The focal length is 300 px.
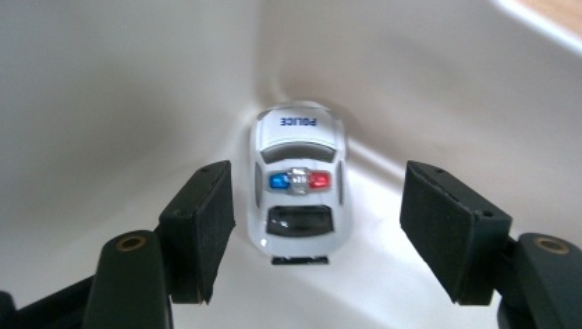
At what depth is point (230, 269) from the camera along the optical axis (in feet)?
0.46

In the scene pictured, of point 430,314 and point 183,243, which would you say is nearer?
point 183,243

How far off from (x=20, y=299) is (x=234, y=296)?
10.3cm

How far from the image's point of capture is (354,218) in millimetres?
141

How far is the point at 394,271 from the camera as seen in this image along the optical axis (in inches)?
5.47

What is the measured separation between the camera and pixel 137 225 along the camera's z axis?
145 millimetres

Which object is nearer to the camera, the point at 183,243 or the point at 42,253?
the point at 183,243

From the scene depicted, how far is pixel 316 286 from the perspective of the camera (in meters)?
0.14

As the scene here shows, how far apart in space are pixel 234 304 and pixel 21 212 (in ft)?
0.37

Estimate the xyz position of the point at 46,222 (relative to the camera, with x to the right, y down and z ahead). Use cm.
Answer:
(-11.8, 2.8, 14.5)

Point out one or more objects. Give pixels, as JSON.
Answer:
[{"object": "toy police car", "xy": [297, 181]}]

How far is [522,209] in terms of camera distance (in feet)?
0.46

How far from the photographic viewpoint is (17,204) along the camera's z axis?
14.4 centimetres

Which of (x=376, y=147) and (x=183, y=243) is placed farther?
(x=376, y=147)

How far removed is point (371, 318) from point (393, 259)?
0.03m

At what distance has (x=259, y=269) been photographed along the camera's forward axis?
0.14 meters

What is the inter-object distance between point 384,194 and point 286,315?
72mm

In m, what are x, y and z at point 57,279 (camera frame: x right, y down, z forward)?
(-0.111, 0.055, 0.143)
